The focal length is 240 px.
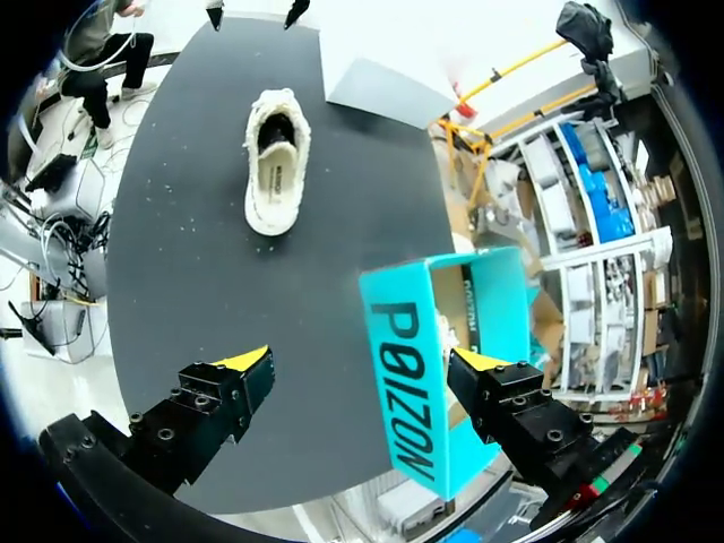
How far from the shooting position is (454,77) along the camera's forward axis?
1539 mm

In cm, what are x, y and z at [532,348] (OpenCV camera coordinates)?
(102.1, 48.3, 112.4)

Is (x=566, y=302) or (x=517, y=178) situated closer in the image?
(x=566, y=302)

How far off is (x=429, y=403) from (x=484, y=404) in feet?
0.791

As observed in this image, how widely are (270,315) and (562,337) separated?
184.8cm

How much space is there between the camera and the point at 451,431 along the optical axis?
0.433 metres

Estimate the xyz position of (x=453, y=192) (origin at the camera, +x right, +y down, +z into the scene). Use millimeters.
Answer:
(749, -639, 1831)

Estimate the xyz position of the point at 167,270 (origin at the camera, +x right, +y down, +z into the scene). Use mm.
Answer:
(-268, 2, 248)

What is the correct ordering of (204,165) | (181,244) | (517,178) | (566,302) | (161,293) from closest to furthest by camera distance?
1. (161,293)
2. (181,244)
3. (204,165)
4. (566,302)
5. (517,178)

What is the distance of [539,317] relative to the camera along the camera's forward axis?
1.357 metres

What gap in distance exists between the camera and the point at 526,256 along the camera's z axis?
1531 mm

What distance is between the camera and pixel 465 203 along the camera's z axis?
1.881m

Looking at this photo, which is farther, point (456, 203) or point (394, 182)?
point (456, 203)

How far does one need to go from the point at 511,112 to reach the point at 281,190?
227.4cm

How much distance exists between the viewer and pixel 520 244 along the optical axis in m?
1.553

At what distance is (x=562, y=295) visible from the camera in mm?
1394

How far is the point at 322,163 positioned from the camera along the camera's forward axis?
1.300ft

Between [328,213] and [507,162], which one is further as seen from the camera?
[507,162]

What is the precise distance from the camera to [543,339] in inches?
50.06

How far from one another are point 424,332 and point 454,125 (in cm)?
204.3

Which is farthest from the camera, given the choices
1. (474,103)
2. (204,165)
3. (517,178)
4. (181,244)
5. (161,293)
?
(517,178)

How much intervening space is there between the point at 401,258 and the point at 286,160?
0.878 ft

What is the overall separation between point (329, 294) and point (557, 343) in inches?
65.76
